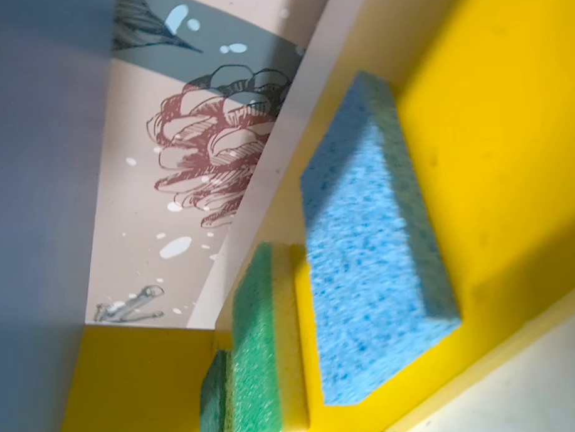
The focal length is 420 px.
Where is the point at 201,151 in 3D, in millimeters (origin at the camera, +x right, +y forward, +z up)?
(-94, 530, 71)

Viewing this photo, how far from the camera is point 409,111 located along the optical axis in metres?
0.173

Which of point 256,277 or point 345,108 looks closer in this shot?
point 345,108

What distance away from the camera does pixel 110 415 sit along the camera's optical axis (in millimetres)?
399

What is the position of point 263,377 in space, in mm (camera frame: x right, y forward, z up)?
(-11, 239, -83)

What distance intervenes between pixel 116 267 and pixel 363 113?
61.0 cm

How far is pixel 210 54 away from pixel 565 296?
1.325 ft

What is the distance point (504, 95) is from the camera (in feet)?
0.396

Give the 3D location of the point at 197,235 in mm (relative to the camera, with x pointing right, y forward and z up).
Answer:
(-121, 650, -26)

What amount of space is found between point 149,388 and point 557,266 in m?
0.395

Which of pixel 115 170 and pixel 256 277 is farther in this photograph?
pixel 115 170

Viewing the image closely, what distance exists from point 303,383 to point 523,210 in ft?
0.529

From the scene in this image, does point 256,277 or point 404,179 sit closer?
point 404,179

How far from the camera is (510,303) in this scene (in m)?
0.109

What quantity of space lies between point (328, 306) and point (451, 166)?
79mm

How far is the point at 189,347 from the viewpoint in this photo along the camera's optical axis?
444 millimetres

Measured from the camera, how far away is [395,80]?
0.187 metres

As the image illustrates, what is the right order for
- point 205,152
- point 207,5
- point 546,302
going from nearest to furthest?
point 546,302, point 207,5, point 205,152

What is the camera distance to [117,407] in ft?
1.321

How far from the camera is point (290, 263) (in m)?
0.273

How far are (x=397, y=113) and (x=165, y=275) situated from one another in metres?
0.615

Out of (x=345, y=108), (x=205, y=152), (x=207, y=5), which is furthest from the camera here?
(x=205, y=152)

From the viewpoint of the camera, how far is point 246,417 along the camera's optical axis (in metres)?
0.255
